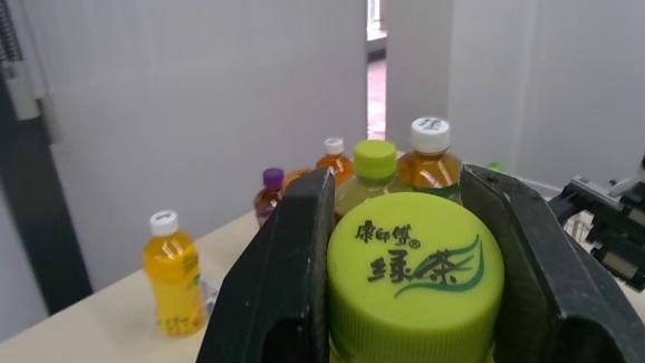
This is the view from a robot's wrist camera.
required jaw opening for the white cap @ (430, 132) (centimetres): 2.9
the yellow bottle @ (172, 269) depth (from camera) (centimetres): 48.5
true distance the white cap @ (430, 132) to the yellow bottle @ (172, 269) (centimetres): 34.1
